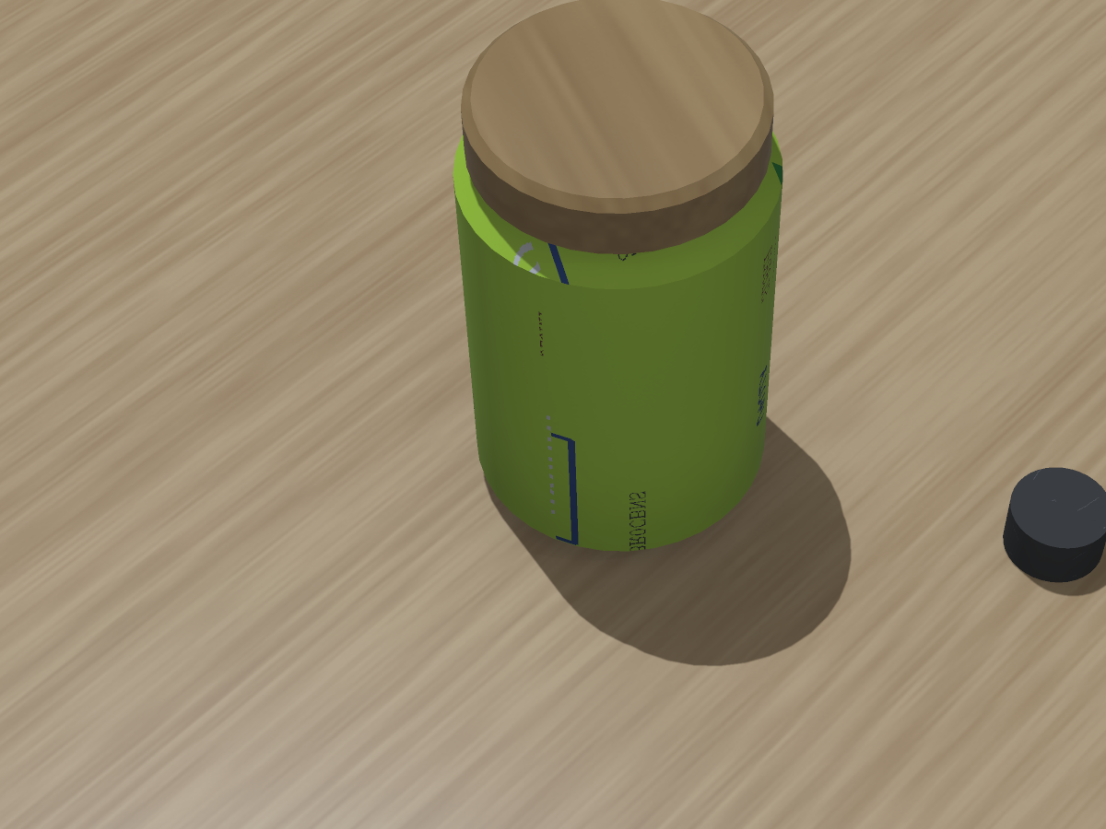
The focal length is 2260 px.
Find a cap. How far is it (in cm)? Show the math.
Position in the image: (1056, 524)
Edge pixels: (1045, 580), (1068, 468)
Span in the image = sqrt((1068 - 1045)**2 + (580 - 468)**2) = 114 px
True span ~ 2.5 cm
Depth = focal length * true span / span in the image = 2260 * 2.5 / 114 = 49.6 cm
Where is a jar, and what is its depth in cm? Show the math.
Position in the image: (618, 268)
Edge pixels: (462, 275), (775, 275)
Span in the image = 775 - 462 = 313 px
True span ~ 6.3 cm
Depth = focal length * true span / span in the image = 2260 * 6.3 / 313 = 45.5 cm
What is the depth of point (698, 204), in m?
0.423
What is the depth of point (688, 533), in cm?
49.9
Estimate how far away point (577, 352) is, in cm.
44.8
